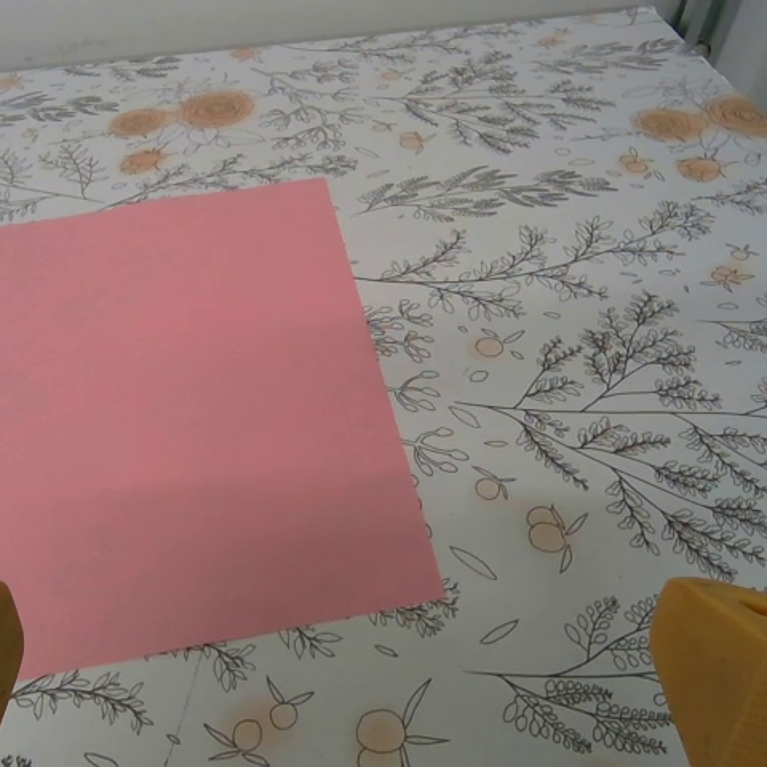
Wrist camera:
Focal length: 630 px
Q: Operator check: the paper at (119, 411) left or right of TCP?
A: Left
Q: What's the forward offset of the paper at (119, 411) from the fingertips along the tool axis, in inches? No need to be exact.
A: Roughly 4 in
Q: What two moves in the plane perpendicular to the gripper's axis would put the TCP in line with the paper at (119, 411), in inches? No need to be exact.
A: Left by 3 in; down by 1 in
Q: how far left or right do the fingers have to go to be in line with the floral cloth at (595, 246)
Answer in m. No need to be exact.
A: Right by 0.10 m
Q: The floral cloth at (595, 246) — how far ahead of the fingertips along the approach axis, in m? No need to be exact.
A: Roughly 0.17 m
